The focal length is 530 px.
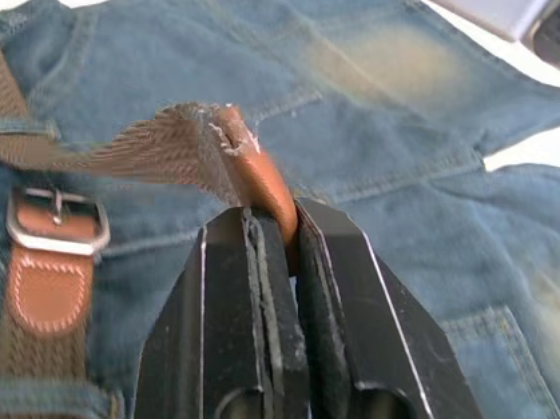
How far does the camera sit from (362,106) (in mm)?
390

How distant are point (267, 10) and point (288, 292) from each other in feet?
1.404

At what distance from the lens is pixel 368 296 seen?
2.72 inches

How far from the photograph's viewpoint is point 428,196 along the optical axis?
32.5cm

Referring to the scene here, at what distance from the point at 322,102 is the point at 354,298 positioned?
1.069 feet

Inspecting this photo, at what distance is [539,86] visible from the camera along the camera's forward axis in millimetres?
500

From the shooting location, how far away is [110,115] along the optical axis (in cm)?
31.1

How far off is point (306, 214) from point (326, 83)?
0.334 meters

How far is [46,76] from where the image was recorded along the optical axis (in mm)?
310

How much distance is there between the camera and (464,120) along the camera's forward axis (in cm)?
40.3

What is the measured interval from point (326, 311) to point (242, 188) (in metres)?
0.029

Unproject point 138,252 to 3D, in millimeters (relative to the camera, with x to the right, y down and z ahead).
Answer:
(-67, 20, 245)

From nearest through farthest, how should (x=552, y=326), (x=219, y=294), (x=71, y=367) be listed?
1. (x=219, y=294)
2. (x=71, y=367)
3. (x=552, y=326)

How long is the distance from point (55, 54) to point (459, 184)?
10.71 inches

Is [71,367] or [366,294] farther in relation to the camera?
[71,367]

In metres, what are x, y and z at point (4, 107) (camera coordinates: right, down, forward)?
(-0.138, -0.051, 0.251)

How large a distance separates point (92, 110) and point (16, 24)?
0.090 metres

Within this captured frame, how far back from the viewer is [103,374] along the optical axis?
0.199 m

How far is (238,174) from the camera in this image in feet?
0.290

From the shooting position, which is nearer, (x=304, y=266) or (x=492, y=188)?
(x=304, y=266)

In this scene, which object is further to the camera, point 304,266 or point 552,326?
point 552,326

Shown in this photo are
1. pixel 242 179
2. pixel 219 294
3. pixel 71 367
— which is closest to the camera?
pixel 219 294

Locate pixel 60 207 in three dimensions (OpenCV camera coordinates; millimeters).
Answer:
(-97, -1, 226)
